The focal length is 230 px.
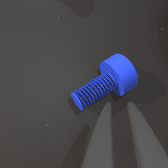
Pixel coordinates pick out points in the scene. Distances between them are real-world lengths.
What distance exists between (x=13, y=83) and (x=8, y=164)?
71 mm

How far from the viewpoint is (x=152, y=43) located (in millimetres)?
256

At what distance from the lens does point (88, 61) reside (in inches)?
9.34

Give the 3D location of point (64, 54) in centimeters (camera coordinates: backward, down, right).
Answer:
(-23.4, -3.0, -2.0)

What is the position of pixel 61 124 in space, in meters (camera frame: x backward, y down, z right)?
(-0.222, 0.038, -0.021)

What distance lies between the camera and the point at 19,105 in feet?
0.714

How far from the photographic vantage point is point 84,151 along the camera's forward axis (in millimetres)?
221

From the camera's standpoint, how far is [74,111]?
22.6cm

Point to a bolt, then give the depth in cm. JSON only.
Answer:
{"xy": [108, 80], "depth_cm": 21.0}

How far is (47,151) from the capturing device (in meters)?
0.215

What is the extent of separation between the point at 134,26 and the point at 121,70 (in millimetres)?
80

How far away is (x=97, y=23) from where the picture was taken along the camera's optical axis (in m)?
0.247

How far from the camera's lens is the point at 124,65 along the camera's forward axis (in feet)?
0.668
